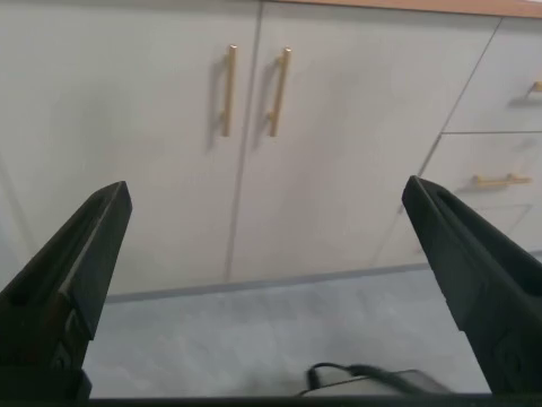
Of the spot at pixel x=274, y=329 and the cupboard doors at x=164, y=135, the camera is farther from the spot at pixel x=274, y=329.
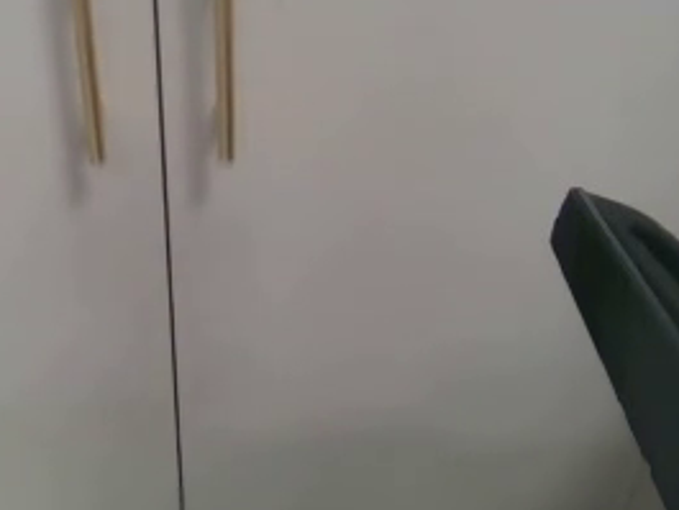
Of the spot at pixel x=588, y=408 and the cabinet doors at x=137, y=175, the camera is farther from the spot at pixel x=588, y=408.
